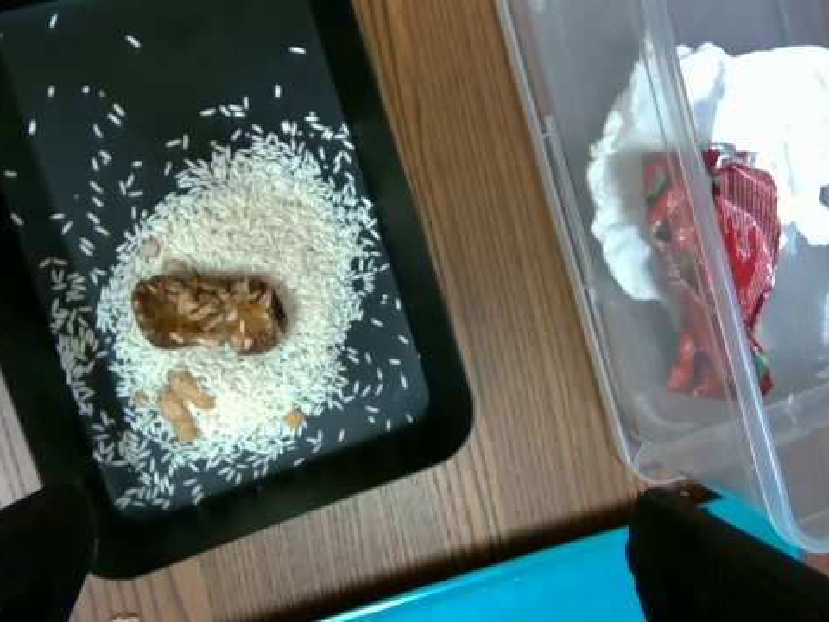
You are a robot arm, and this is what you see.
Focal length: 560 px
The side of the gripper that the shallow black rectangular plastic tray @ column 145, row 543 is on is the left.
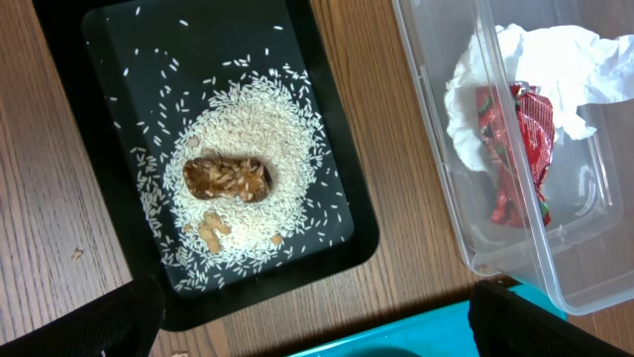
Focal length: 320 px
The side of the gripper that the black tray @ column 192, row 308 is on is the left.
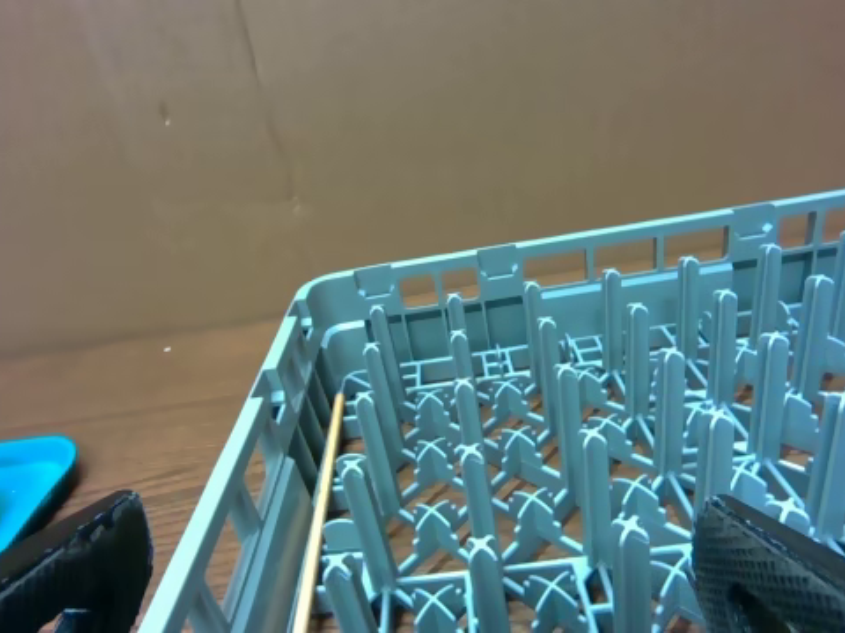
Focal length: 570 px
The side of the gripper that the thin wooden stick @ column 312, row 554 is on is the left.
